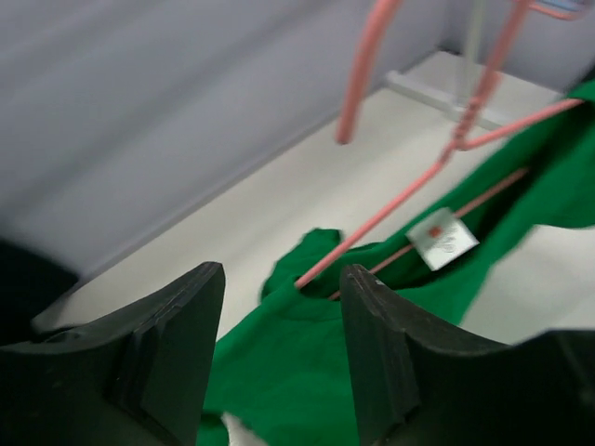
* **gripper advance to level with the white label @ (441, 237):** 61 millimeters
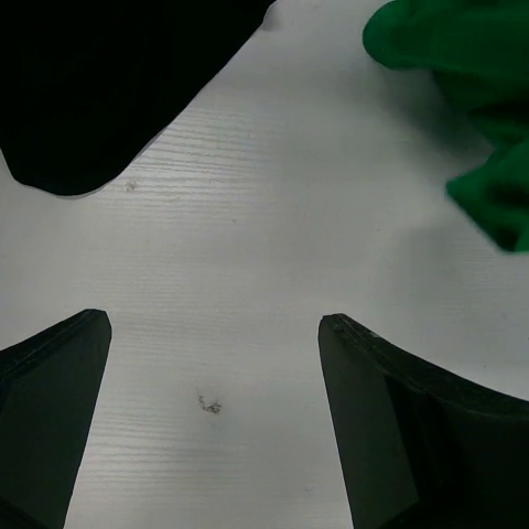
* **gripper advance to level with the cloth @ (505, 61):** 135 millimeters
